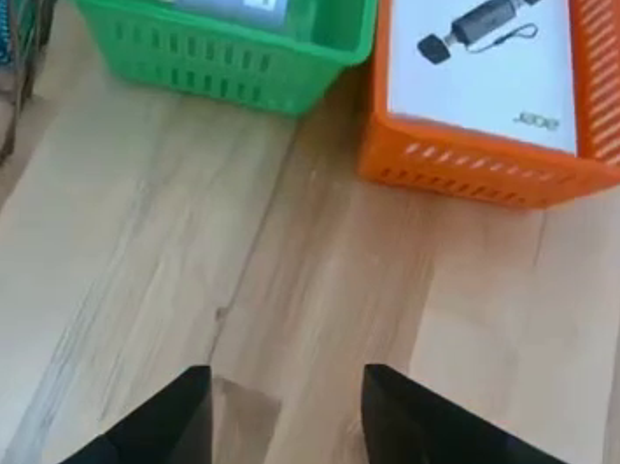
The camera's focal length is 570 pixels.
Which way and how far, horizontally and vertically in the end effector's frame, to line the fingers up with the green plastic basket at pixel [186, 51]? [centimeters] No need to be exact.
3 centimeters to the left; 7 centimeters up

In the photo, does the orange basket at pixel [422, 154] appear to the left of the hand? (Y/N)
N

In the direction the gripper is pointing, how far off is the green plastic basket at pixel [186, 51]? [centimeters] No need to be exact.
14 centimeters

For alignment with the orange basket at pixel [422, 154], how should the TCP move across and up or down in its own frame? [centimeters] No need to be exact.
6 centimeters to the right; 3 centimeters up

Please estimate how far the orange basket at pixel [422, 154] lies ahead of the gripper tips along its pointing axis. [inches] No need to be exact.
5 inches

